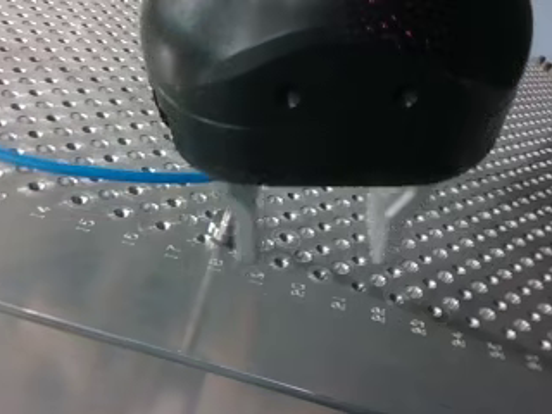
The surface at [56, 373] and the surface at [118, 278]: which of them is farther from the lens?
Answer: Of the surface at [56, 373] and the surface at [118, 278], the camera is farther from the surface at [118, 278].
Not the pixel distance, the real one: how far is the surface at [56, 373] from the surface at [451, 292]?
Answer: The real-world distance between the surface at [56, 373] and the surface at [451, 292] is approximately 19.4 centimeters.
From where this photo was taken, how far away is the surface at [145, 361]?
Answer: From where the picture was taken, the surface at [145, 361] is about 18.9 centimeters away.
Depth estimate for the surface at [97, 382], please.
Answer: The image puts the surface at [97, 382] at a depth of 17.8 centimeters.
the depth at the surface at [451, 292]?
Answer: The estimated depth of the surface at [451, 292] from the camera is 27.6 centimeters.
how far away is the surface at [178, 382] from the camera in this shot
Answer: The z-distance from the camera to the surface at [178, 382] is 18.7 centimeters.
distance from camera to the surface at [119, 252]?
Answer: Judging by eye, the surface at [119, 252] is 22.7 centimeters from the camera.
